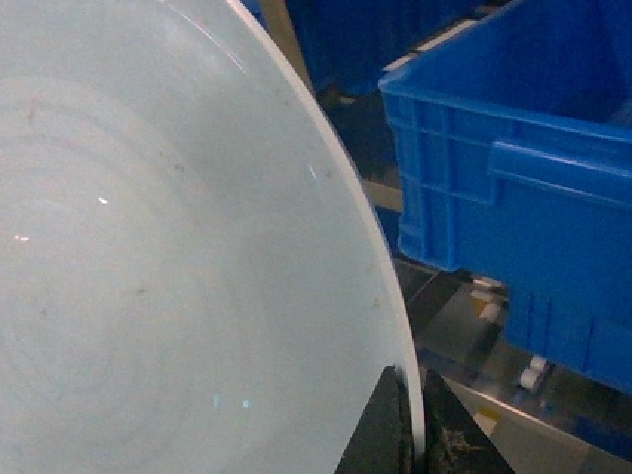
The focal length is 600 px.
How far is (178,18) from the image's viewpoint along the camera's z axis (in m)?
0.098

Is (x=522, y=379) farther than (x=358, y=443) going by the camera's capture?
Yes

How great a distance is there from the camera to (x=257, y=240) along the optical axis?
0.350 feet

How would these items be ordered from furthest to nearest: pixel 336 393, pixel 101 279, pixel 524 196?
pixel 524 196 > pixel 101 279 > pixel 336 393

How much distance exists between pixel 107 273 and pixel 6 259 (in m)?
0.030

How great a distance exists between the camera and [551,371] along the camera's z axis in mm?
923

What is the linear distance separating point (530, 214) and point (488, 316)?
0.942m

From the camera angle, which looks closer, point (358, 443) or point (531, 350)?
point (358, 443)

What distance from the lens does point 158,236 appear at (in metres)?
0.119

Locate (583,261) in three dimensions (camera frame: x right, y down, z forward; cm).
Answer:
(19.3, 1.8, 41.8)

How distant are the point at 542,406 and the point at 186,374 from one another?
0.872 m

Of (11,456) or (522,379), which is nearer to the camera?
(11,456)

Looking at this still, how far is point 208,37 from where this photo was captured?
0.095 m

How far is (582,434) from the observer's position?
82.9cm

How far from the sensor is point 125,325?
0.418 ft

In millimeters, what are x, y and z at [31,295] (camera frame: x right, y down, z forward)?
(-65, 14, 139)

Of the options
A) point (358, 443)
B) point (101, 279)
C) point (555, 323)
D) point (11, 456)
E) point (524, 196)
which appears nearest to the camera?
point (358, 443)

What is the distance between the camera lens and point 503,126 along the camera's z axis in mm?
399

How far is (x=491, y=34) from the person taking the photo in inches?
22.42

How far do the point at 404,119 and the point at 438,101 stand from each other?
0.140 ft

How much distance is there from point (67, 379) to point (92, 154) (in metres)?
0.055

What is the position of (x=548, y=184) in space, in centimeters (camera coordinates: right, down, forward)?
(15.5, -3.5, 38.8)
